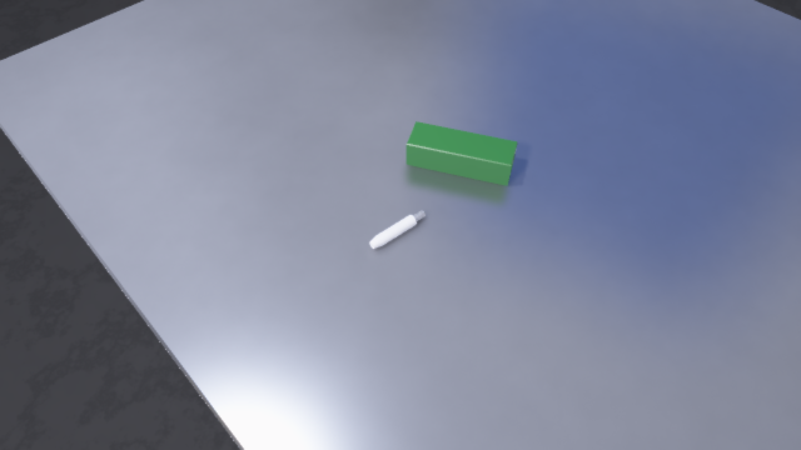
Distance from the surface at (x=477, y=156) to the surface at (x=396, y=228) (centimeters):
8.9 cm
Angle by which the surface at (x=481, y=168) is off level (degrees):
90 deg
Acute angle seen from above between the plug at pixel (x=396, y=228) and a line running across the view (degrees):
38 deg
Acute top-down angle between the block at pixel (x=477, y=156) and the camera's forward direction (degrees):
73 deg
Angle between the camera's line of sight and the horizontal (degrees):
52 deg
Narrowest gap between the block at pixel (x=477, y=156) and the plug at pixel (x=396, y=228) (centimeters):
4.9 cm
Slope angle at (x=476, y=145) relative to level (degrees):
0 deg
